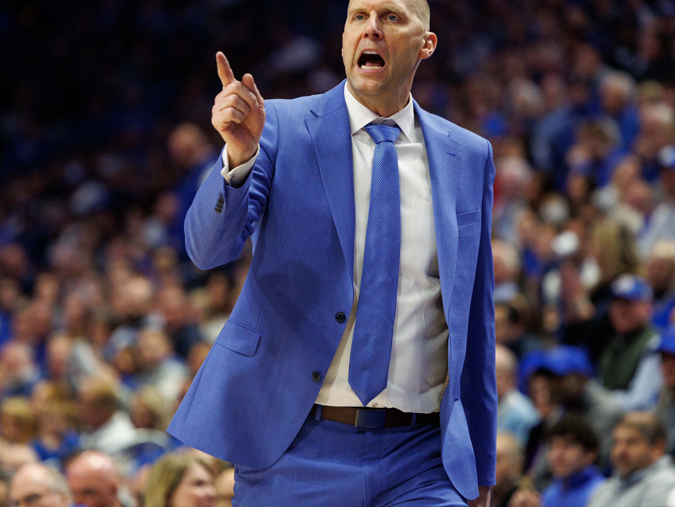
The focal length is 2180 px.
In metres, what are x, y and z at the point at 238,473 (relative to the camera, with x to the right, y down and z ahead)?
(-0.21, 0.46, 4.60)

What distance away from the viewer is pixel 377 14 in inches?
185

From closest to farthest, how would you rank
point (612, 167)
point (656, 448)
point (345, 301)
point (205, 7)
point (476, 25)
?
point (345, 301) < point (656, 448) < point (612, 167) < point (476, 25) < point (205, 7)

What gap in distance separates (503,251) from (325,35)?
502 inches

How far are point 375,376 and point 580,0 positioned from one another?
55.4 feet

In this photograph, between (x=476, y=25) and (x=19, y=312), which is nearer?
(x=19, y=312)

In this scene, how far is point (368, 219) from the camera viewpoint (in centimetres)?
454

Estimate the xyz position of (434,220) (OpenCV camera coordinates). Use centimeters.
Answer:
(21, -7, 466)

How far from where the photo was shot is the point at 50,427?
43.5 ft

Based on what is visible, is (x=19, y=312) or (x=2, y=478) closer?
(x=2, y=478)

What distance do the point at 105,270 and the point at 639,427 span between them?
37.6 feet

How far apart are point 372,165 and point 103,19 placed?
23.7 meters

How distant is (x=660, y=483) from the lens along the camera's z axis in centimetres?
861

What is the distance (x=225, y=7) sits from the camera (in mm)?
26931

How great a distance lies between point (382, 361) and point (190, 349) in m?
10.1

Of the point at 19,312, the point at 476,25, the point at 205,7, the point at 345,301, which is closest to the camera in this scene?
the point at 345,301

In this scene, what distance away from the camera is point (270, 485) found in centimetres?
444

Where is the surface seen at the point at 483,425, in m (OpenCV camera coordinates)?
(0.33, 0.39, 4.90)

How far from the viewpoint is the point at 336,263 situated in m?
4.47

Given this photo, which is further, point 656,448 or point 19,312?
point 19,312

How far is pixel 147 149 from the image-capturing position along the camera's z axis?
25.0 metres

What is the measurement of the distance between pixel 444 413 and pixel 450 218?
1.38 feet

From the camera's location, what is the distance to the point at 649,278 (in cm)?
1227
